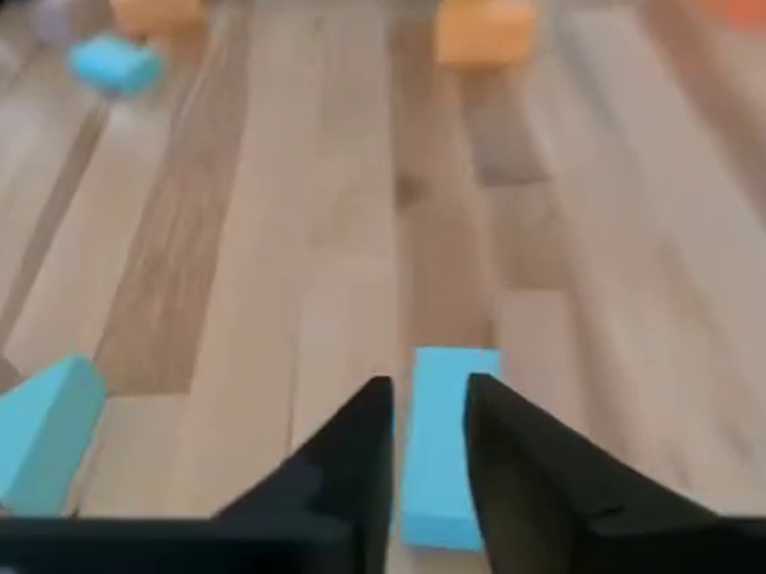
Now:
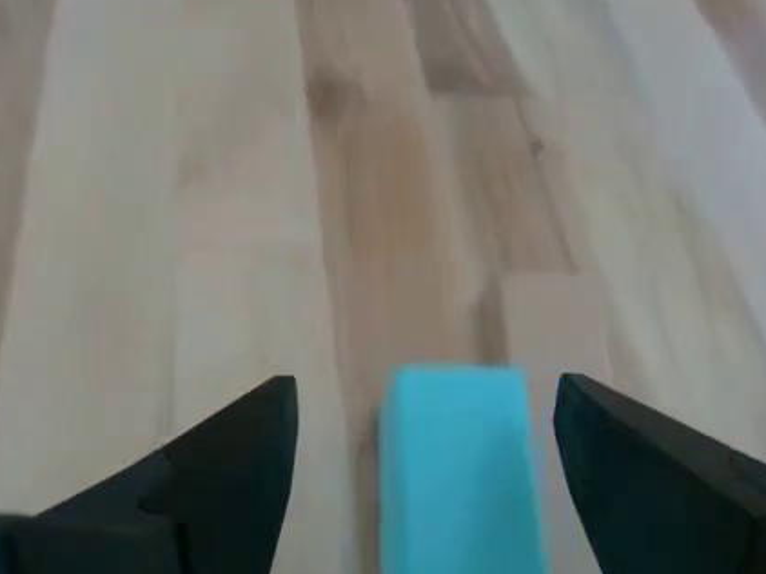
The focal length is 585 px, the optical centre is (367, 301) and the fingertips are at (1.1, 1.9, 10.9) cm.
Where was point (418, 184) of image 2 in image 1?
[464, 243]
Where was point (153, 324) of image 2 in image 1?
[288, 320]
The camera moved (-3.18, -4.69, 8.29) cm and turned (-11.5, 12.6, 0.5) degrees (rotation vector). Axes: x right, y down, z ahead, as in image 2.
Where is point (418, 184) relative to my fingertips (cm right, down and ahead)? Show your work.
Match in image 1: (464, 243)
Lens distortion: small
With the camera's turn undone = (464, 243) rotated by (11.5, -12.6, -0.5) degrees = (334, 121)
Disparity in x = 334 − 418 = -84 px
Pixels from centre = 334 − 367 = -33 px
Depth = (focal length × move right − pixels from centre × move ahead) ÷ disparity = (585 × (-3.18) − (-33) × 8.29) ÷ (-84) = (-1860.3 − (-273.57)) ÷ (-84) = -1586.73 ÷ (-84) = 18.9 cm
Right of the camera = (x − centre x) × depth ÷ focal length = (418 − 367) × 18.9 ÷ 585 = 1.6 cm
Down from the camera = (y − centre y) × depth ÷ focal length = (184 − 301) × 18.9 ÷ 585 = -3.8 cm
From the fingertips = (right, down, depth) − fingertips = (1.6, -3.8, 18.9) − (1.1, 1.9, 10.9) = (0.5, -5.7, 8.0) cm
Between the fingers? no
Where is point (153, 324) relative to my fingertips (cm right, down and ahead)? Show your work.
Match in image 1: (288, 320)
Lens distortion: small
With the camera's turn undone = (288, 320) rotated by (11.5, -12.6, -0.5) degrees = (148, 200)
Disparity in y = 200 − 324 = -124 px
Pixels from centre = 200 − 301 = -101 px
Depth = (focal length × move down − pixels from centre × move ahead) ÷ disparity = (585 × (-4.69) − (-101) × 8.29) ÷ (-124) = (-2743.65 − (-837.29)) ÷ (-124) = -1906.36 ÷ (-124) = 15.4 cm
Right of the camera = (x − centre x) × depth ÷ focal length = (153 − 367) × 15.4 ÷ 585 = -5.6 cm
Down from the camera = (y − centre y) × depth ÷ focal length = (324 − 301) × 15.4 ÷ 585 = 0.6 cm
From the fingertips = (right, down, depth) − fingertips = (-5.6, 0.6, 15.4) − (1.1, 1.9, 10.9) = (-6.7, -1.3, 4.5) cm
Between the fingers? no
